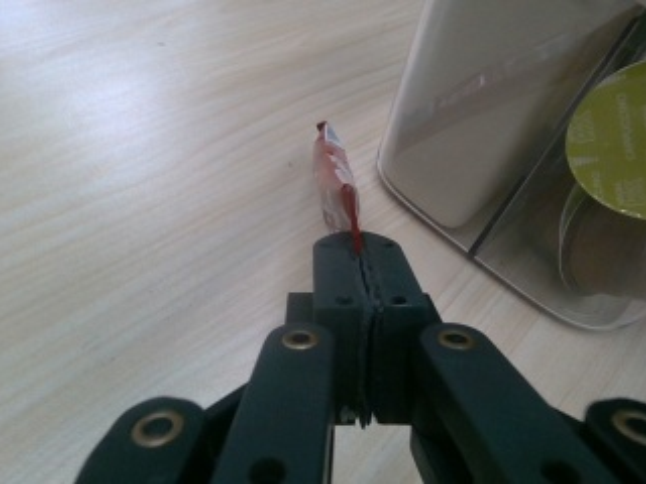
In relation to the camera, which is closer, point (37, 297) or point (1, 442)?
point (1, 442)

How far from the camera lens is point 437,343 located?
0.234 ft

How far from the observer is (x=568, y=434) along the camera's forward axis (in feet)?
0.170

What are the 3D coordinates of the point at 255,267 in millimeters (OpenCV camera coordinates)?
(-29, 11, 190)

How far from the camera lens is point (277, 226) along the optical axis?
20.7 centimetres

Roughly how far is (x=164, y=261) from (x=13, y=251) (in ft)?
0.196

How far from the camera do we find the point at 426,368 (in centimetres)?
6.9

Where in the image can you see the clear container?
[529,202]

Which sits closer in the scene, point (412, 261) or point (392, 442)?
point (392, 442)

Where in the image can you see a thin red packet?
(334,180)

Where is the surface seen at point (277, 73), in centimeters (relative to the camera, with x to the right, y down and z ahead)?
(-3.0, -11.2, 29.0)

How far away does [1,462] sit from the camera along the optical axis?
12.9cm

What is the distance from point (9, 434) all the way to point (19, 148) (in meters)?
0.138

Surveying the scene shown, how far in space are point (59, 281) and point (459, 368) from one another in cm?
16.2

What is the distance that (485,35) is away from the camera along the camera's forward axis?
0.154 m

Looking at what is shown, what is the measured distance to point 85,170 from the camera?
207 millimetres

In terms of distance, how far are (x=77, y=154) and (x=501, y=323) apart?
0.216m

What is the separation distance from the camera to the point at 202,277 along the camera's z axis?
0.182m

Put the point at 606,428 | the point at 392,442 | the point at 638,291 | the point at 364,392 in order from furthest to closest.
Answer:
the point at 638,291 → the point at 392,442 → the point at 364,392 → the point at 606,428
